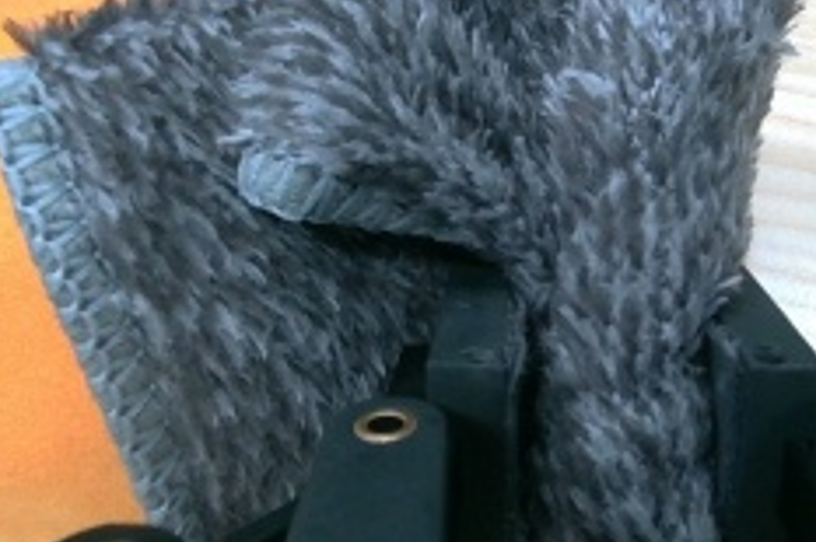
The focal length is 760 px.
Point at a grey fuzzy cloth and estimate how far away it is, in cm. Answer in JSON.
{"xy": [481, 85], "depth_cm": 9.3}
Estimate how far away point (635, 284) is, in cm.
8.2
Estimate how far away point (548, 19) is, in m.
0.092
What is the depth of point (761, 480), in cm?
7.7
